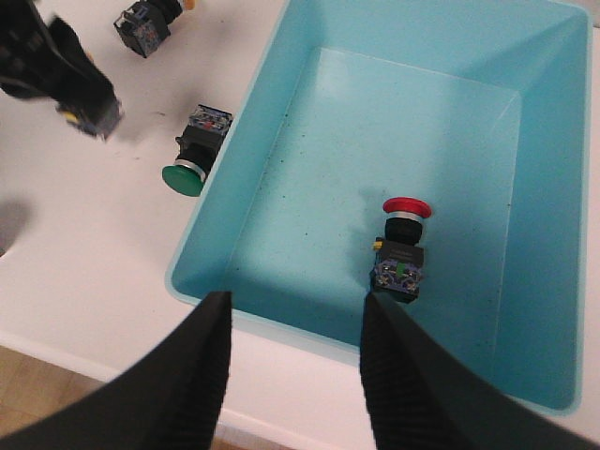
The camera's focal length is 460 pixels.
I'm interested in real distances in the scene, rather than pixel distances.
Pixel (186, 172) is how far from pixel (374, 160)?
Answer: 16.8cm
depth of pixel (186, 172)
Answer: 38.2cm
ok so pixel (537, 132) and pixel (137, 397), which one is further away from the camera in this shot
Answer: pixel (537, 132)
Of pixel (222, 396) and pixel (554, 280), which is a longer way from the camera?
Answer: pixel (554, 280)
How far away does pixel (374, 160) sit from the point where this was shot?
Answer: 42.3cm
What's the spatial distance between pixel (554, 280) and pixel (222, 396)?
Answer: 26.9cm
